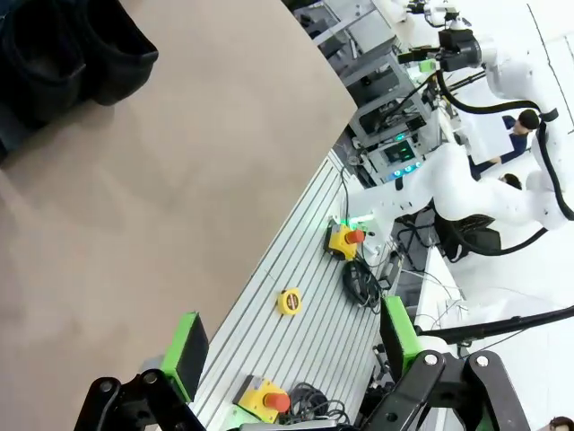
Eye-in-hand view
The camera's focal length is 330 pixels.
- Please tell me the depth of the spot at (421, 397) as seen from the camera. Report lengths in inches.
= 3.0
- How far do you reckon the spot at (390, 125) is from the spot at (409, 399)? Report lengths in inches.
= 115.9
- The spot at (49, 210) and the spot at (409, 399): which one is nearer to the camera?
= spot at (409, 399)
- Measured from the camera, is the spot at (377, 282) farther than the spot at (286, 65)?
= yes
